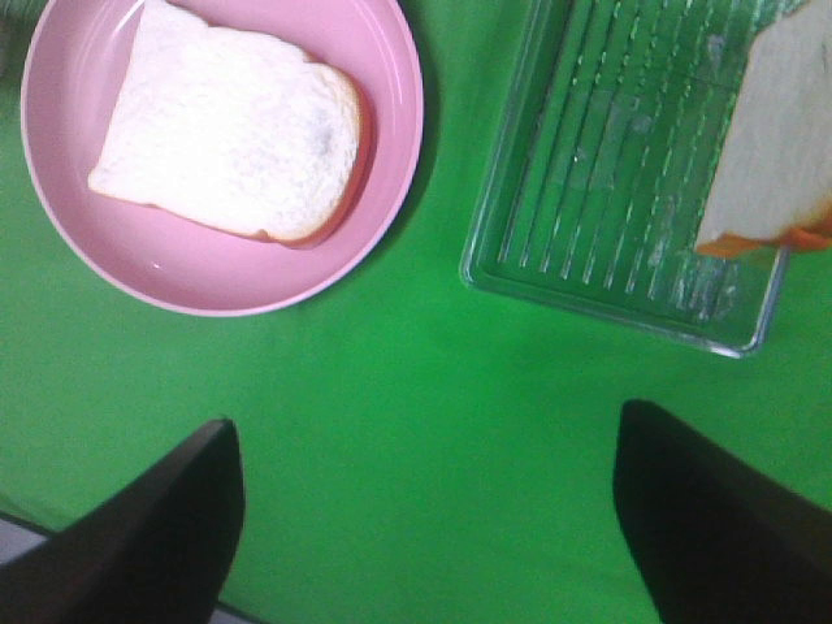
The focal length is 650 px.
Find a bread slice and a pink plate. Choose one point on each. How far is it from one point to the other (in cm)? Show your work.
Bread slice: pixel (238, 135), depth ~ 33.6 cm
Pink plate: pixel (172, 263), depth ~ 35.3 cm
Gap in the image plane ~ 7.7 cm
Depth gap = 35.3 - 33.6 = 1.7 cm
Straight-line distance = sqrt(gap in the image plane**2 + depth gap**2) = sqrt(7.7**2 + 1.7**2) = 7.9 cm
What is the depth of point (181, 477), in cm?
9.4
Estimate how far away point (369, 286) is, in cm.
35.0
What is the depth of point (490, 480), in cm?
34.5
